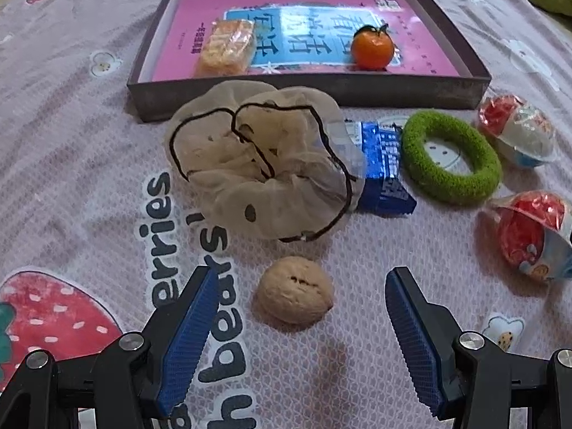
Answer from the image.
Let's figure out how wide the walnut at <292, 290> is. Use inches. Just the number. 1.4
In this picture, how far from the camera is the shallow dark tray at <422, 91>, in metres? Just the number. 0.262
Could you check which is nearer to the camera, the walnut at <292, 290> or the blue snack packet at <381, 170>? walnut
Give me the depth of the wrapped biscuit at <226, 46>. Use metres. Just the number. 0.257
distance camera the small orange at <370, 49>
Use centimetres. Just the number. 27.8
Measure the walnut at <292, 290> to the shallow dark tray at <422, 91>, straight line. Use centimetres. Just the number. 19.6
